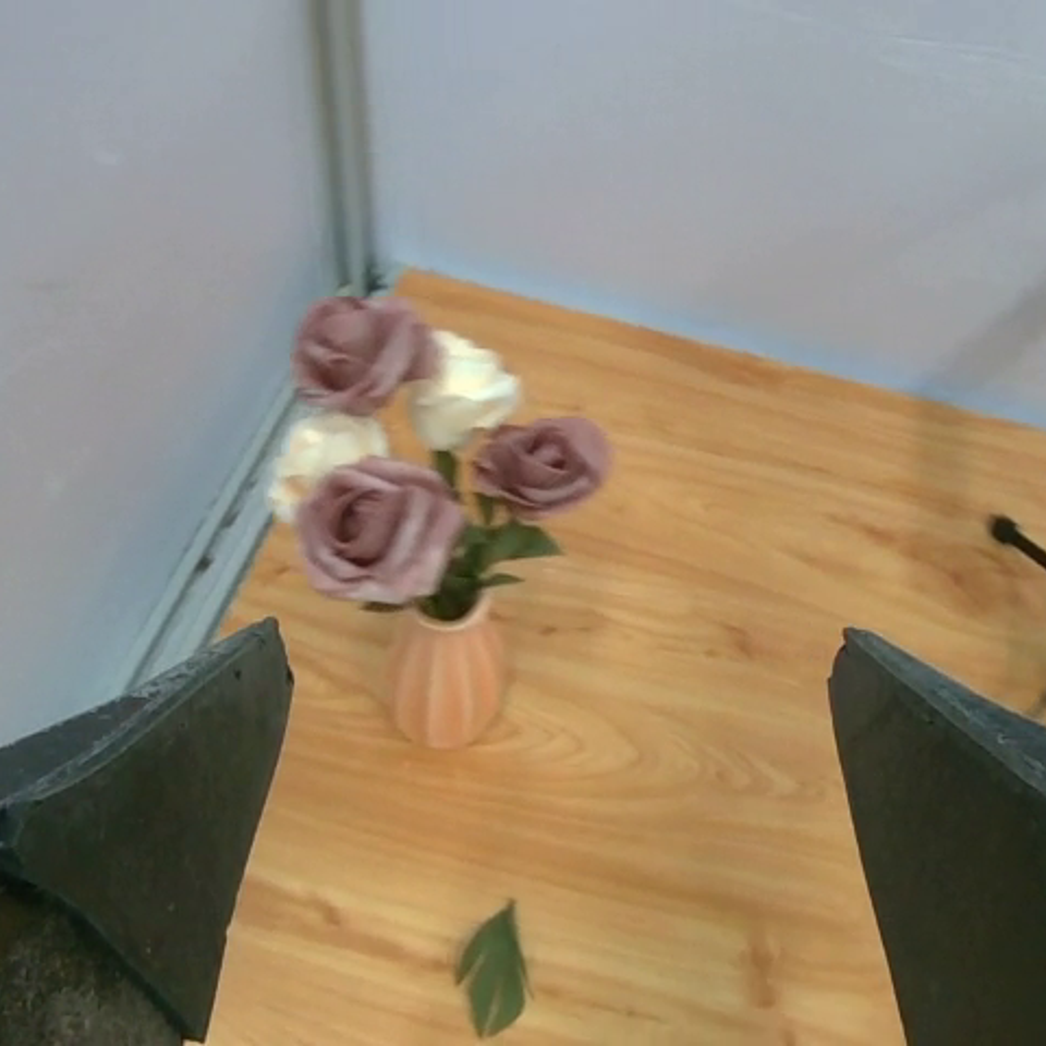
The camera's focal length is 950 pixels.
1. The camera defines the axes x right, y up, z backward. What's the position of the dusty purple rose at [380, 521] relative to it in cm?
(-6.2, 0.3, -31.0)
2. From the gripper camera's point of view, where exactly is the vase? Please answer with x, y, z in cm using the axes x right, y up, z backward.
(-5.4, -5.8, -41.5)
